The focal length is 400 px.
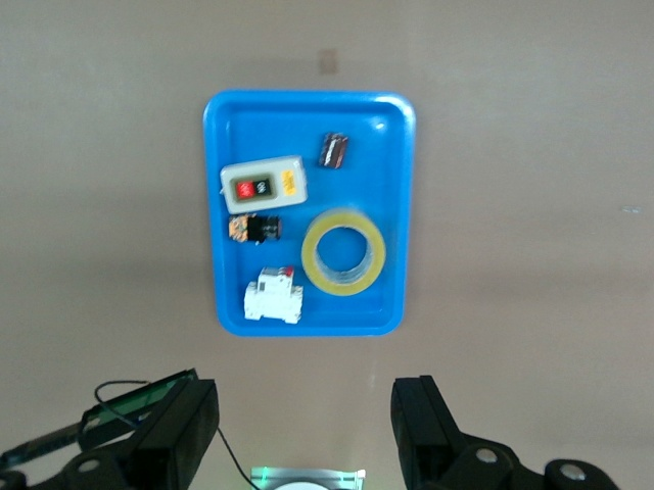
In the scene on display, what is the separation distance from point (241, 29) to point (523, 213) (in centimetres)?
45.1

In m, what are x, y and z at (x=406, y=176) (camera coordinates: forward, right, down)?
(0.514, 0.099, -0.095)

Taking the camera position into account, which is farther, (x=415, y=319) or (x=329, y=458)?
(x=329, y=458)

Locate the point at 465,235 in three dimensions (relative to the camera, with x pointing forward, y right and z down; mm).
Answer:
(569, 194, -20)

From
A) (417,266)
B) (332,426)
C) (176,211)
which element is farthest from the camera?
(332,426)

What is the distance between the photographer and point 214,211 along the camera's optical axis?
51.8 cm

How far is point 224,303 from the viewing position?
1.810 feet

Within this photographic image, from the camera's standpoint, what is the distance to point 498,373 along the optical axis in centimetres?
63.3

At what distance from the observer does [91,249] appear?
554 millimetres

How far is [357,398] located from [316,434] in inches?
3.73

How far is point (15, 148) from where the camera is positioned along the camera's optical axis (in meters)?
0.51

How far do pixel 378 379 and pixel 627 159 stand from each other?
48.0 cm

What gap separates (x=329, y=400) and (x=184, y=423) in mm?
535

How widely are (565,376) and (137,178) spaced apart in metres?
0.72

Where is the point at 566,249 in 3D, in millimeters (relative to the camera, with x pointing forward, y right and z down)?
(580, 349, 0)

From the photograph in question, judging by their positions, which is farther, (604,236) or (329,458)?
(329,458)

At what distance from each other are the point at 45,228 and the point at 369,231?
0.45 meters

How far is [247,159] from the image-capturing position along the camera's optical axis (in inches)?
20.80

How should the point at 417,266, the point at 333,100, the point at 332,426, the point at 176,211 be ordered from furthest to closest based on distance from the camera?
the point at 332,426
the point at 417,266
the point at 176,211
the point at 333,100

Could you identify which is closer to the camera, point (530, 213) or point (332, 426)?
point (530, 213)

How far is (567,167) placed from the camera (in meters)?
0.55

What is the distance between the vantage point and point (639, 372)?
0.64m

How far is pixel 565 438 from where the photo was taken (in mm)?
673
